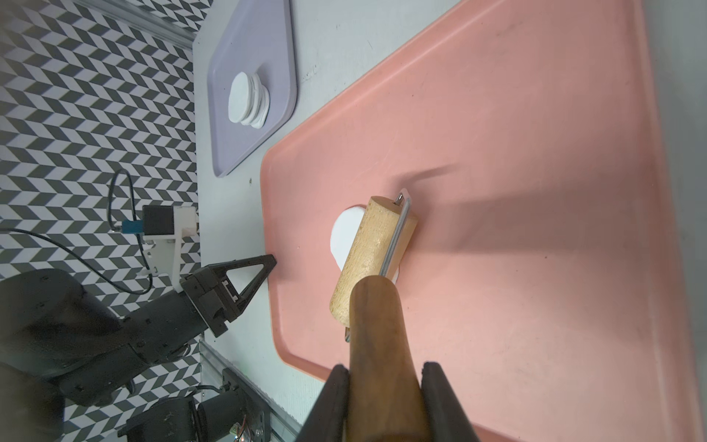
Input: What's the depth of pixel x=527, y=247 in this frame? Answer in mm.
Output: 148
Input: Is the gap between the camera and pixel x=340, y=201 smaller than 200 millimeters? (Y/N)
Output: N
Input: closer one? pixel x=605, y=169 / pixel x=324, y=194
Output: pixel x=605, y=169
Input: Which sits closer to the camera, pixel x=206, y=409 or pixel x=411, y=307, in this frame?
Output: pixel x=411, y=307
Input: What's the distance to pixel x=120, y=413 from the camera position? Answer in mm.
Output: 596
